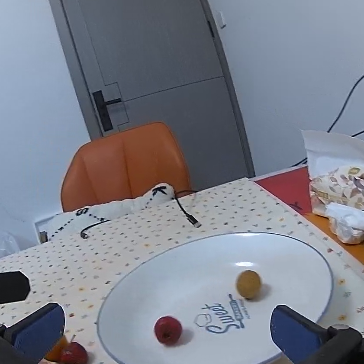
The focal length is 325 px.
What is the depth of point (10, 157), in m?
1.739
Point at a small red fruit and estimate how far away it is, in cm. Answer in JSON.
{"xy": [168, 329], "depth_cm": 26.6}
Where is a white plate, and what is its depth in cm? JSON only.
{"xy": [296, 259], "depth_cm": 29.0}
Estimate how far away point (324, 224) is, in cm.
40.1
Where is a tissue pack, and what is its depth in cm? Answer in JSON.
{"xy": [355, 190], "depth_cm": 34.8}
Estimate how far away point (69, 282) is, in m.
0.463
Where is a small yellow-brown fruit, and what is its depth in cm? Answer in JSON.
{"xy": [249, 284], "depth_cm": 28.6}
